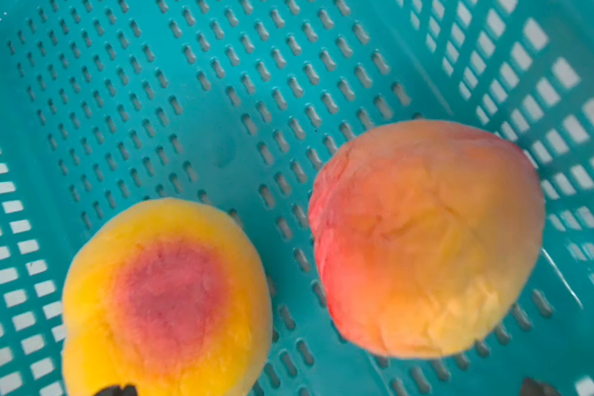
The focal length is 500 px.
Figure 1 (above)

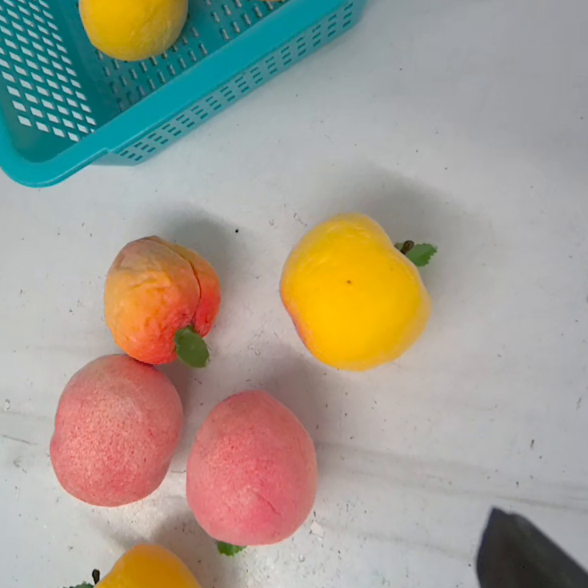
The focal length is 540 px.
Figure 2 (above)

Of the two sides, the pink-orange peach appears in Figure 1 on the right.
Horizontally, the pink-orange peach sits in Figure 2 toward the left.
